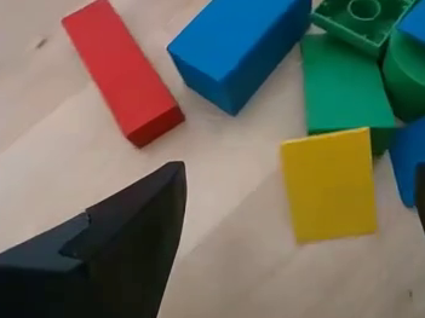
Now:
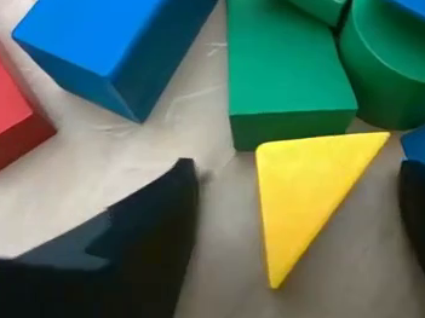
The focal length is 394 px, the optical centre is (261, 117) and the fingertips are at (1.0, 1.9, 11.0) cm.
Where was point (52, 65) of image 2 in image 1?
[188, 72]
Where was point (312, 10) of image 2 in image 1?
[362, 49]
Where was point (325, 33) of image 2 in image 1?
[371, 63]
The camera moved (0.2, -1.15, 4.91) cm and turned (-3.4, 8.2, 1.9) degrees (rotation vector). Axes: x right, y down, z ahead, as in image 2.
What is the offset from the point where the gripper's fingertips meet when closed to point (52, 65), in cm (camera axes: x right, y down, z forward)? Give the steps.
Match in image 1: (188, 72)
Lens distortion: small
Corrected for the turn = (188, 72) rotated by (3.4, -8.2, -1.9) degrees = (125, 49)
Shift in x = 125 - 52 = 73 px
Pixels from centre = 125 - 261 = -136 px
Depth = (focal length * move right - pixels from centre * move ahead) / shift = (394 * 0.2 - (-136) * 4.91) / 73 = (78.8 - (-667.76)) / 73 = 746.56 / 73 = 10.2 cm
Right of the camera = (x - centre x) * depth / focal length = (52 - 261) * 10.2 / 394 = -5.4 cm
Down from the camera = (y - centre y) * depth / focal length = (65 - 117) * 10.2 / 394 = -1.3 cm
From the fingertips = (right, down, depth) - fingertips = (-5.4, -1.3, 10.2) - (1.0, 1.9, 11.0) = (-6.4, -3.2, -0.8) cm
Between the fingers? no
